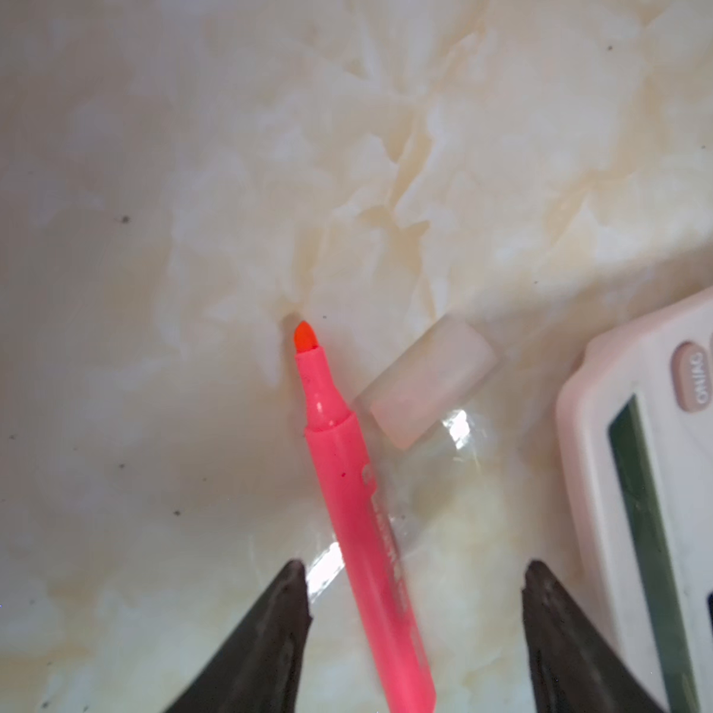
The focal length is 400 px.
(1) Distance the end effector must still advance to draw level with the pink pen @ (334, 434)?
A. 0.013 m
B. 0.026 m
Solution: B
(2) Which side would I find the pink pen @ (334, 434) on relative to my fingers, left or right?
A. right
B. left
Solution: B
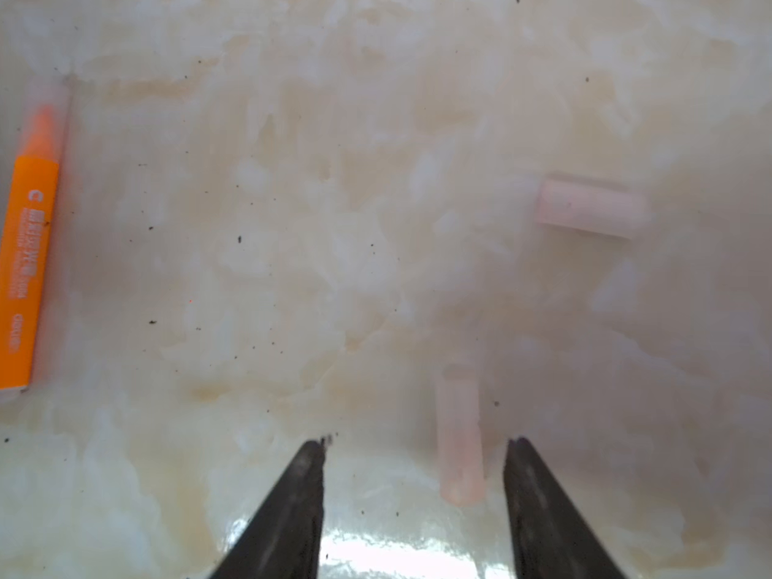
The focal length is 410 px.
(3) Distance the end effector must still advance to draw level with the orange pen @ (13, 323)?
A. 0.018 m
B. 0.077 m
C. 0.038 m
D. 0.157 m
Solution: B
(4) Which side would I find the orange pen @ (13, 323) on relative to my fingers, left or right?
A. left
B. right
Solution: A
